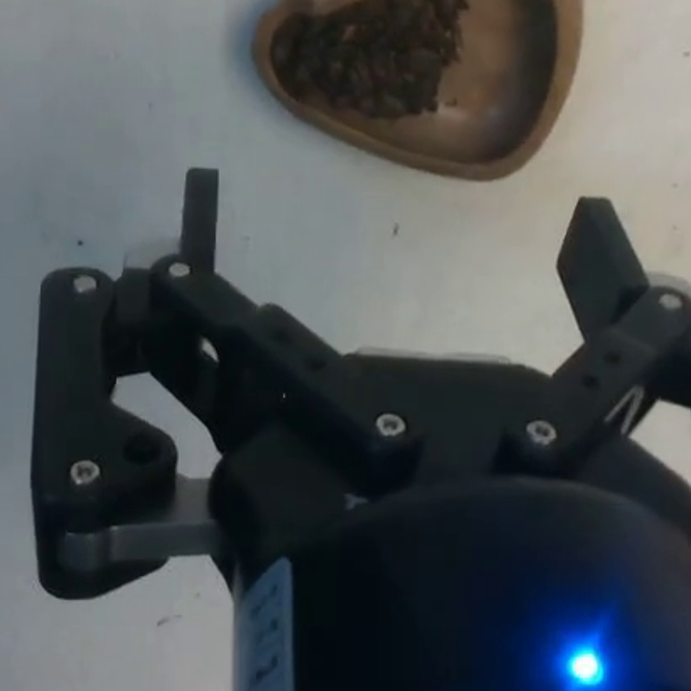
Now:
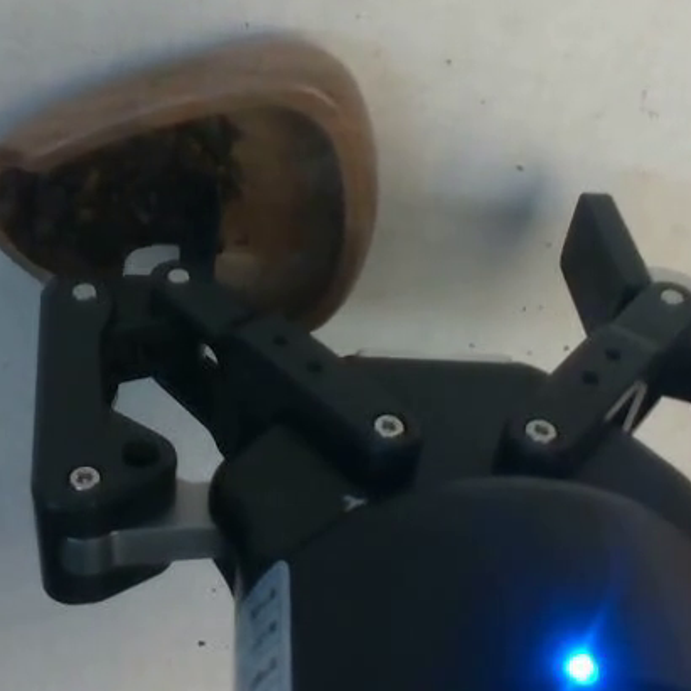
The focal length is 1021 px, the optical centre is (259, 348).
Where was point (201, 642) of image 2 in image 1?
hidden
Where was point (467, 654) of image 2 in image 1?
on the gripper
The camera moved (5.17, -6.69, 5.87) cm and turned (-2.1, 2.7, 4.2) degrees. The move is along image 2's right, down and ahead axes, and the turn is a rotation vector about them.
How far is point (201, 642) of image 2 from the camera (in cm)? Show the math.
Match in image 1: hidden, so can't triangulate
Depth ≈ 38.7 cm
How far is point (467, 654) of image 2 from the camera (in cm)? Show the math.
Match in image 1: it moves with the camera, so can't triangulate
Depth ≈ 10.2 cm
